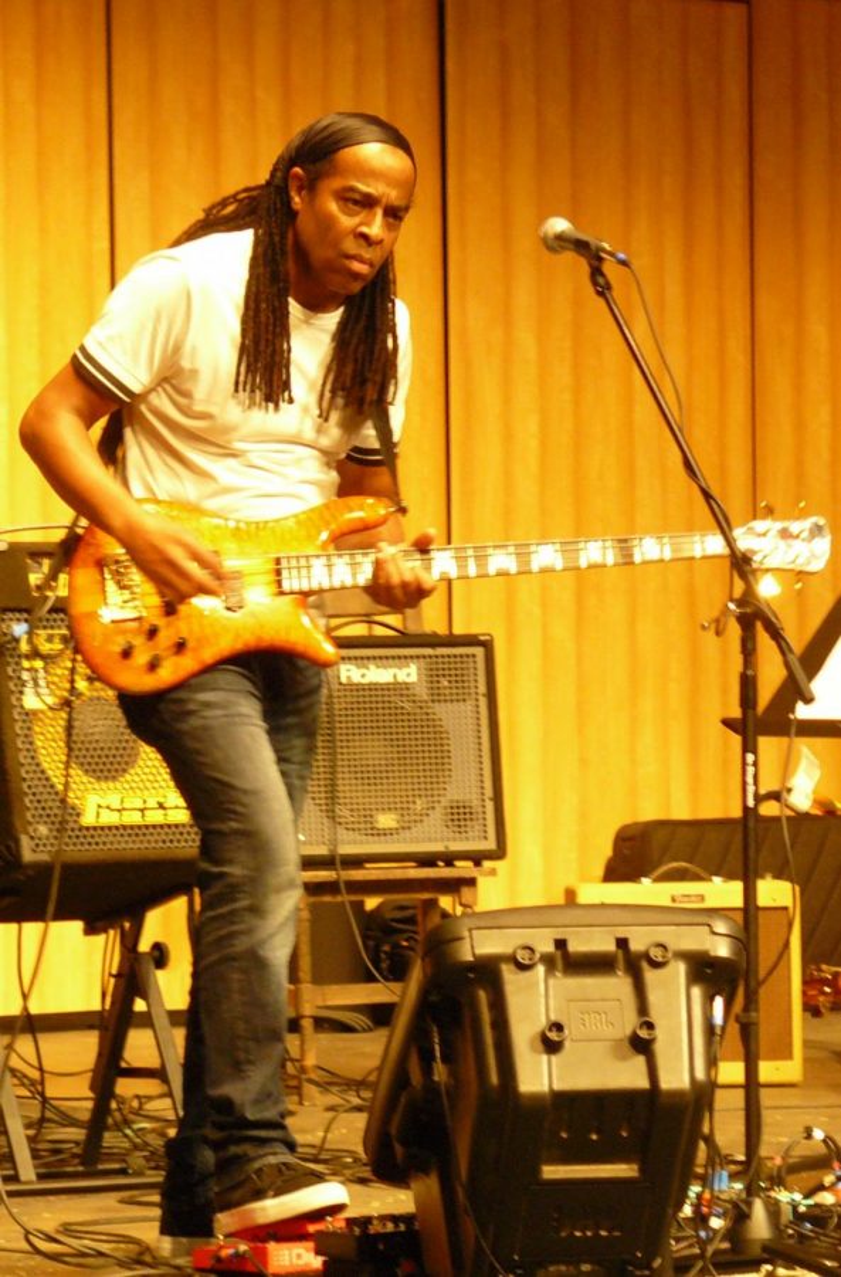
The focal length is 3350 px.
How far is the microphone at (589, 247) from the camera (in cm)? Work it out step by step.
Opposite edges: (546, 219), (629, 269)
Physical span parallel to the image plane ~ 15.3 cm
Span in pixels = sqrt((629 - 546)**2 + (269 - 219)**2) = 97 px
Depth = focal length * physical span / span in pixels = 3350 * 15.3 / 97 = 528.4 cm
